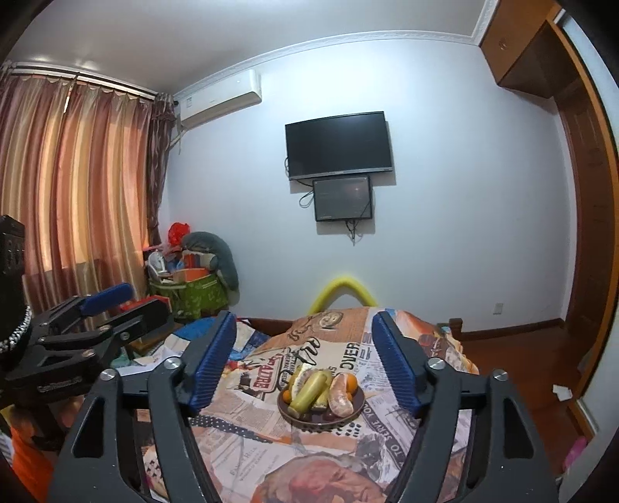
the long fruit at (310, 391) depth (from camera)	44 cm
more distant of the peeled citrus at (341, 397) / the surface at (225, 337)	the peeled citrus at (341, 397)
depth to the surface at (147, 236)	189 cm
